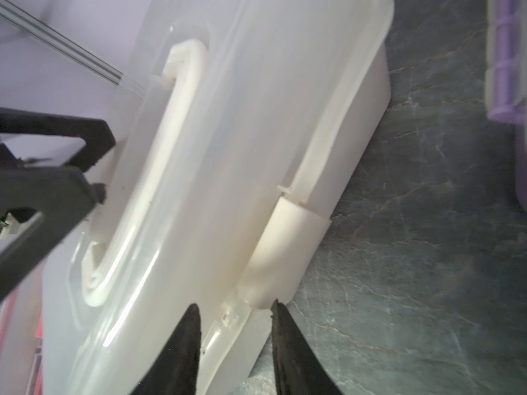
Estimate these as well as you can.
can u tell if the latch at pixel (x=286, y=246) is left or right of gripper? Right
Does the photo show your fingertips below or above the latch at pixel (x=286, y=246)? Below
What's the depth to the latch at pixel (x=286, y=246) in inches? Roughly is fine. About 4 inches
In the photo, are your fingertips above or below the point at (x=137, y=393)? Above
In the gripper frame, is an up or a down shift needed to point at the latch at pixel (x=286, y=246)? Up
